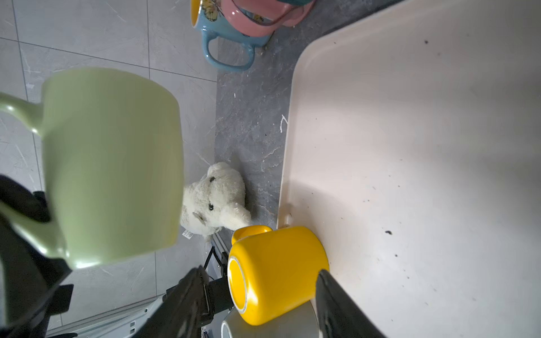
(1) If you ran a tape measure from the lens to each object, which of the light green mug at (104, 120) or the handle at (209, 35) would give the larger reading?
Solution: The handle.
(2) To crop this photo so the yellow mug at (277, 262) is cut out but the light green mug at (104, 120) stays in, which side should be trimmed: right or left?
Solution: Right.
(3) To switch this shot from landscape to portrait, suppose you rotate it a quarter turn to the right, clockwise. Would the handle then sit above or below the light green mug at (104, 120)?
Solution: Below.
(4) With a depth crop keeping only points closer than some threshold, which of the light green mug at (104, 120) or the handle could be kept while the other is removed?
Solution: The light green mug.
